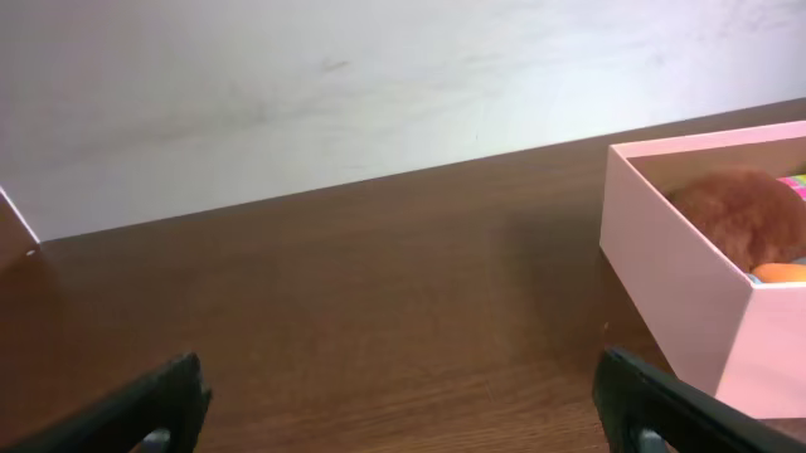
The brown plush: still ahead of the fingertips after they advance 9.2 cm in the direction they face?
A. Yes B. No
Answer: A. Yes
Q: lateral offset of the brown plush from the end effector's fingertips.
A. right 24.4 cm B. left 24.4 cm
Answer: A. right 24.4 cm
